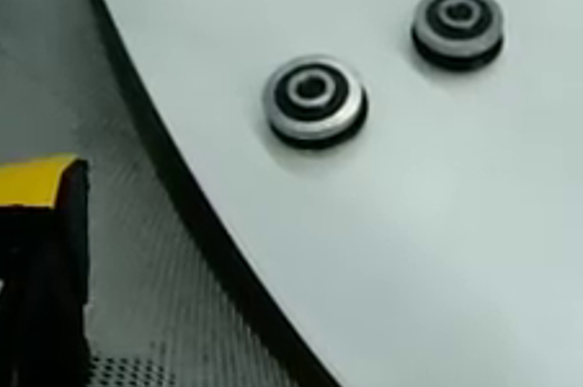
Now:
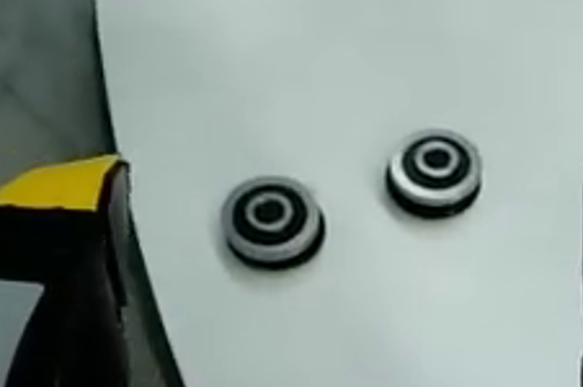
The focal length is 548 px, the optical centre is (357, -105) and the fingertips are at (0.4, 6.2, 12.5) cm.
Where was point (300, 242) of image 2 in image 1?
[345, 114]
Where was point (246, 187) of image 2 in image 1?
[284, 69]
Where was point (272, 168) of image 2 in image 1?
[304, 49]
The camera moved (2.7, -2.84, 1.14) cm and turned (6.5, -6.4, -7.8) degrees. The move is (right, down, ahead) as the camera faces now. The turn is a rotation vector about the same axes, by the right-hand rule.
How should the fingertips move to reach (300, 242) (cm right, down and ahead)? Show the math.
In image 1: (345, 114)
Lens distortion: too large to triangulate
Depth by eye ≈ 18.4 cm
Right of the camera ≈ -2.3 cm
Down from the camera ≈ 13.6 cm
Offset = (right, down, depth) - fingertips = (-2.3, 13.6, 18.4) - (0.4, 6.2, 12.5) = (-2.7, 7.4, 5.9) cm
Between the fingers? no
